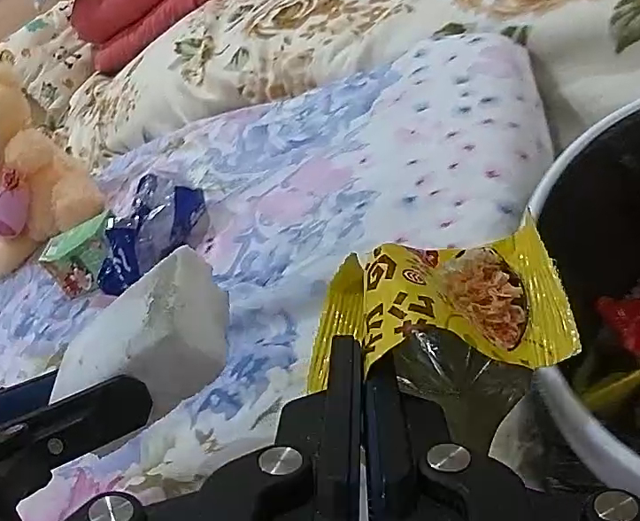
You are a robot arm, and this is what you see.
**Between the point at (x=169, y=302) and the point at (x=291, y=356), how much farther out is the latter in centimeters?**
9.5 cm

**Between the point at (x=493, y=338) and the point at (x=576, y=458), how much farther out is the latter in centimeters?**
3.1 cm

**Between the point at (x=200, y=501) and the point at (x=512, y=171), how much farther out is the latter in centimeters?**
21.9 cm

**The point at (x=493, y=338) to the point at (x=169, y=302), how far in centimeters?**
10.4 cm

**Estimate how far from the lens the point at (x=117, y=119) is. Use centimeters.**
91.5 cm

